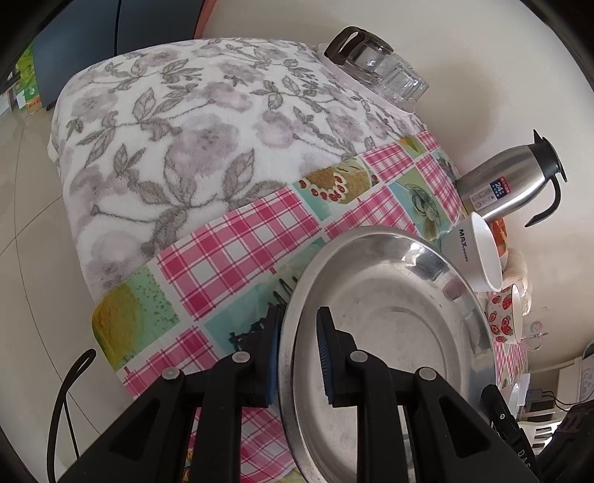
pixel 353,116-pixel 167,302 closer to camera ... Pixel 167,302.
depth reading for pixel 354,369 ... 7.1 centimeters.
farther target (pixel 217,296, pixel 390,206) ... Pixel 390,206.
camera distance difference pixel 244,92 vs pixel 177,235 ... 7.3 centimeters.
